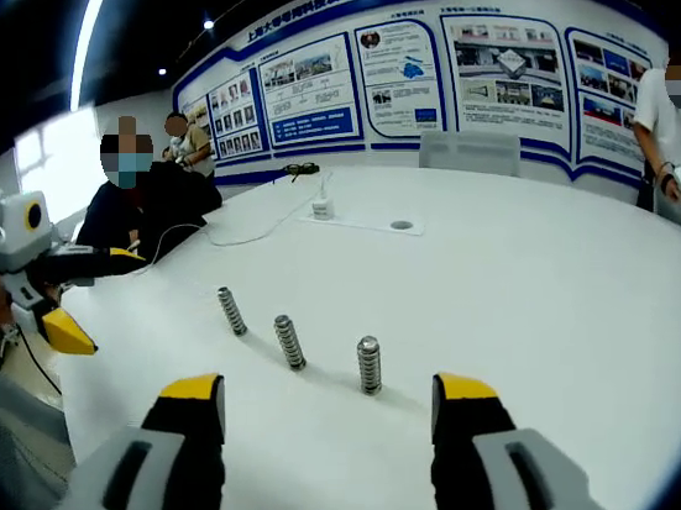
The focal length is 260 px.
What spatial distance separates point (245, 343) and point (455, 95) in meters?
2.126

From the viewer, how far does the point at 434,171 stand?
0.915 metres

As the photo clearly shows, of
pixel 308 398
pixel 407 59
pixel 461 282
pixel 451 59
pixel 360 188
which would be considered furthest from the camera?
pixel 407 59

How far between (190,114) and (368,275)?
14.779ft

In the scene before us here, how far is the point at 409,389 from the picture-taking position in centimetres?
18.6

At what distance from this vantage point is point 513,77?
1.247 meters

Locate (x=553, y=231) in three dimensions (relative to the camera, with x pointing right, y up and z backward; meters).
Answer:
(0.421, 0.046, -0.385)

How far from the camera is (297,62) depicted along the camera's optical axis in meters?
2.075

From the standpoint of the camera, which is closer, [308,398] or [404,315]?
[308,398]

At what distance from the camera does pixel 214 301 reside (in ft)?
1.068

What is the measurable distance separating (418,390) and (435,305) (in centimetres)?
11.2

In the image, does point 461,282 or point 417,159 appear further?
point 417,159

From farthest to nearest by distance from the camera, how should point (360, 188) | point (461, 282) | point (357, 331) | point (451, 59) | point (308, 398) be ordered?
point (451, 59)
point (360, 188)
point (461, 282)
point (357, 331)
point (308, 398)

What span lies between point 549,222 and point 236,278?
24.25 inches

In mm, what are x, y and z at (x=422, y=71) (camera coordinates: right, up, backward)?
(663, 1455, -1608)

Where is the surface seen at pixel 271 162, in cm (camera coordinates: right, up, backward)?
(-83.5, 113.2, -294.8)

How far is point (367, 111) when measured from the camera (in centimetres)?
204.5

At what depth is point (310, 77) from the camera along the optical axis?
2.105 meters

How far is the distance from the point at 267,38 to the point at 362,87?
1.359m

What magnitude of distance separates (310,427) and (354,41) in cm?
254.2

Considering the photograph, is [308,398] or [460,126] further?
[460,126]

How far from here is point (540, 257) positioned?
0.317 meters

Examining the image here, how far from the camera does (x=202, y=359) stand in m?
0.231
